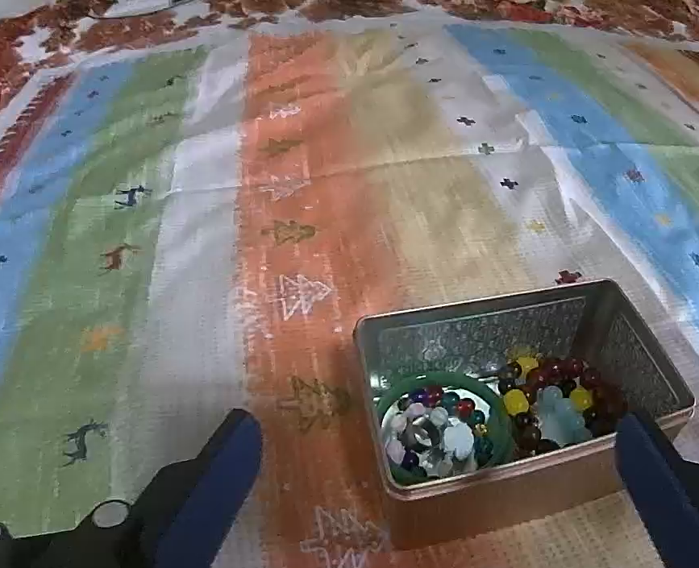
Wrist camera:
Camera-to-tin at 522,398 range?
24.0 cm
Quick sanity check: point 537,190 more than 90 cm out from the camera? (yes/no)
no
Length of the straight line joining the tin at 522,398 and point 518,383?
2.1 cm
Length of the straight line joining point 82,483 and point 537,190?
40.7 cm
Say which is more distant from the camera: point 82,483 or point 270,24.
point 270,24
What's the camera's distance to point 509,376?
25.9 cm
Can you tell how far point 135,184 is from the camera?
43.2 cm
